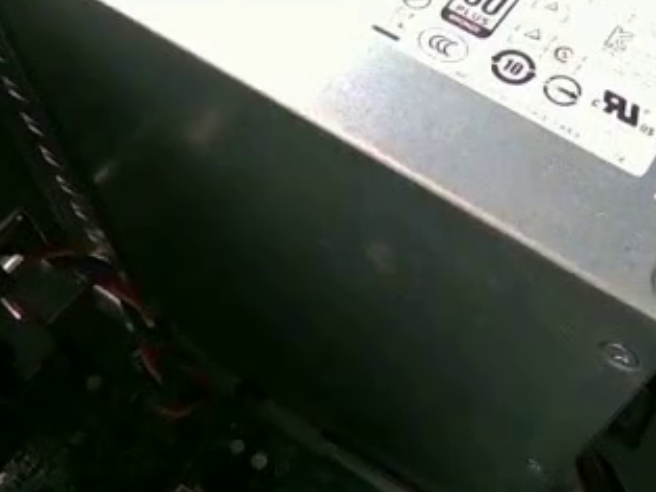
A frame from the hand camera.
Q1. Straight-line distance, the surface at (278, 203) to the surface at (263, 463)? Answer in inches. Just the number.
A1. 4.1

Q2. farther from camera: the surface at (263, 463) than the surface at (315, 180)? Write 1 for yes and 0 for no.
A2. 1

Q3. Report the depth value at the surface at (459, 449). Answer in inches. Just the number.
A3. 7.5

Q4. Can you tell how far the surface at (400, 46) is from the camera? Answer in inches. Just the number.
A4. 5.1

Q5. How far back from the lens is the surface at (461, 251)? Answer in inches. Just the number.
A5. 4.8

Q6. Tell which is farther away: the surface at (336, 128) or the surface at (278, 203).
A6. surface at (278, 203)

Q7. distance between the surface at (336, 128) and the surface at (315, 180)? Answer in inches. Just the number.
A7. 0.6

